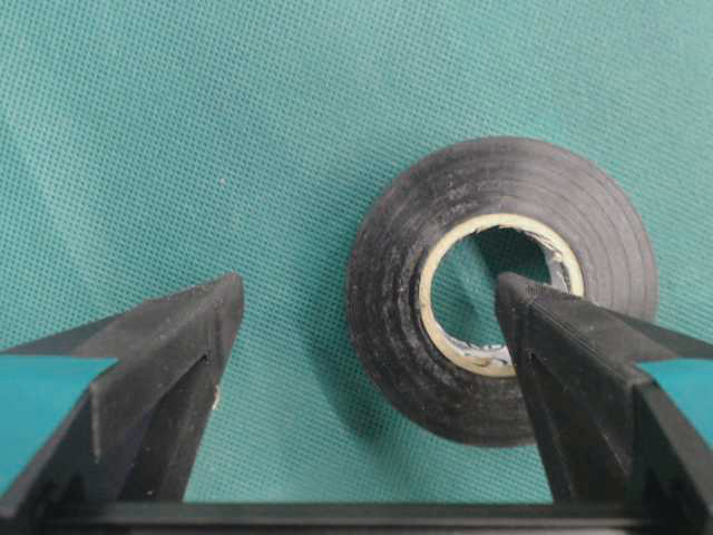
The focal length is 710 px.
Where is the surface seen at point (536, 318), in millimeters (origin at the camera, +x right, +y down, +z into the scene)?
(36, 10, 135)

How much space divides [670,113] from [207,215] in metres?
0.116

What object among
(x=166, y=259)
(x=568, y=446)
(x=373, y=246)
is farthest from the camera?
(x=166, y=259)

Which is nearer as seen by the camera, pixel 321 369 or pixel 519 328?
pixel 519 328

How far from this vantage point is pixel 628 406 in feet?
0.318

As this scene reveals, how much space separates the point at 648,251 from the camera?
0.155 metres

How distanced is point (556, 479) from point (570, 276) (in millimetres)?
45

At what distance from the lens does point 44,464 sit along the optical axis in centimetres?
9.1

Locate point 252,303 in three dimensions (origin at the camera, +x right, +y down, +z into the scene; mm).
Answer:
(-23, 10, 176)

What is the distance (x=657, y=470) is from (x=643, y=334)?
30mm

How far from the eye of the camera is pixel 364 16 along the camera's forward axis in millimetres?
170

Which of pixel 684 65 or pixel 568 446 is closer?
pixel 568 446

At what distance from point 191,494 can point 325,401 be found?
4.2cm

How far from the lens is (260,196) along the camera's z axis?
174 mm

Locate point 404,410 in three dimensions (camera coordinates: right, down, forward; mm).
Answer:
(13, 33, 159)

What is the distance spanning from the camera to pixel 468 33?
0.171m

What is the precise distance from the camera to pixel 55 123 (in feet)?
0.563

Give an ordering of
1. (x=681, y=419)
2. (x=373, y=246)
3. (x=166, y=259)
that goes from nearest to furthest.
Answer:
1. (x=681, y=419)
2. (x=373, y=246)
3. (x=166, y=259)

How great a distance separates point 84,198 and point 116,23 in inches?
1.68

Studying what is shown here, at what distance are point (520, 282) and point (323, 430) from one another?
0.064 m

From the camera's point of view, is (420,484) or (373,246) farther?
(420,484)

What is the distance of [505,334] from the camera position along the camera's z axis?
159 mm

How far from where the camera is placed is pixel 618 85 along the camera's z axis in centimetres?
17.1
